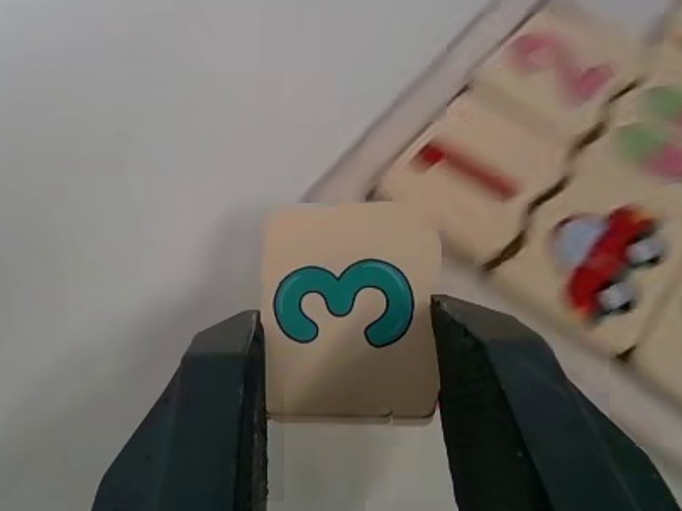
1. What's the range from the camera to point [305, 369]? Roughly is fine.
About 0.10 m.
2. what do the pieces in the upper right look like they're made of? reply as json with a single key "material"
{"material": "wood"}
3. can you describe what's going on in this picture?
two dark gripper fingers are holding a pale tile with a teal number 3 on it, above a plain whitish surface. in the upper right there's a blurry set of puzzle pieces, including a red 1, a pink 2 and one with a red vehicle-like picture.
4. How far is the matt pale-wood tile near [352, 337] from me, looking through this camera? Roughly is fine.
About 0.10 m.
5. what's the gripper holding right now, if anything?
a tile with a teal 3 on it
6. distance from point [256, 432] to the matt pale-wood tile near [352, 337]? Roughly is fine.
About 0.03 m.
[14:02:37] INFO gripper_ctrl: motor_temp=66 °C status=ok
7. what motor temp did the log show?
66 °C
